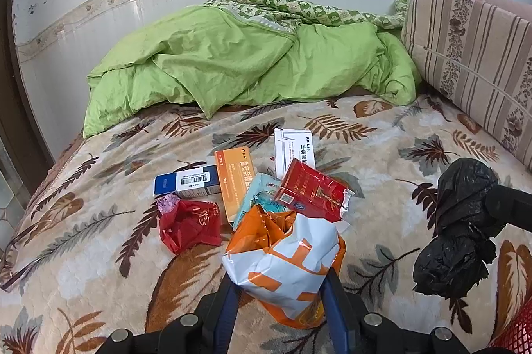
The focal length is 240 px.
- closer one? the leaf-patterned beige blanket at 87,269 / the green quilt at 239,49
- The leaf-patterned beige blanket.
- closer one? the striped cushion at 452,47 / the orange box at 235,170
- The orange box.
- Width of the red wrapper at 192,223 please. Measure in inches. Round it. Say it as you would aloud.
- Two inches.
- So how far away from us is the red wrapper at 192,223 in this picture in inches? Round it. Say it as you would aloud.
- Ten inches.
